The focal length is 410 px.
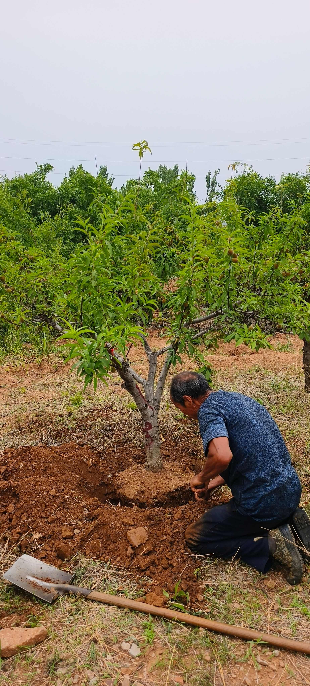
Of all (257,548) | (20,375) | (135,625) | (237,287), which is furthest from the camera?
(20,375)

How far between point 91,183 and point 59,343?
5.59 metres

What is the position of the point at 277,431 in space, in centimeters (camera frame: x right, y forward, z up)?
(72, 240, -51)

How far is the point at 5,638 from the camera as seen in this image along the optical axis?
5.98 ft

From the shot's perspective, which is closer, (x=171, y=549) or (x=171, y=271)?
(x=171, y=549)

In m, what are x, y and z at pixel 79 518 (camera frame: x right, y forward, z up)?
(-0.50, 2.73, -1.16)

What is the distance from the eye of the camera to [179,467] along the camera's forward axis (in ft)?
11.3

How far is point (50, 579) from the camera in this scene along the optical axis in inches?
88.2

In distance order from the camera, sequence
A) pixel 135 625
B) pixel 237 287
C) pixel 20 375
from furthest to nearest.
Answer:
pixel 20 375 > pixel 237 287 > pixel 135 625

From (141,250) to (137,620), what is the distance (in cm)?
216

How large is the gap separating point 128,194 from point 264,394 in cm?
309

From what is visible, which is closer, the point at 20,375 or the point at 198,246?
the point at 198,246

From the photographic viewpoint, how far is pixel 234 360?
6637mm

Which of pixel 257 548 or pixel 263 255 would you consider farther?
pixel 263 255

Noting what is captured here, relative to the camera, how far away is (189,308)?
289 centimetres

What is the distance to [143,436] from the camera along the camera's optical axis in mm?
4023

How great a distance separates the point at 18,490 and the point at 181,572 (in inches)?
51.6

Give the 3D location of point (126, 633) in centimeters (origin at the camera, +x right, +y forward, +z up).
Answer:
(-13, 193, -136)

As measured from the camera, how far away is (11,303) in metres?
6.11

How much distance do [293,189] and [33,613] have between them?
42.5 ft

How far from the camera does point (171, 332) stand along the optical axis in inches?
120

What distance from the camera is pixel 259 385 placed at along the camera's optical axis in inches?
205

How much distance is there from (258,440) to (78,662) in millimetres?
1338
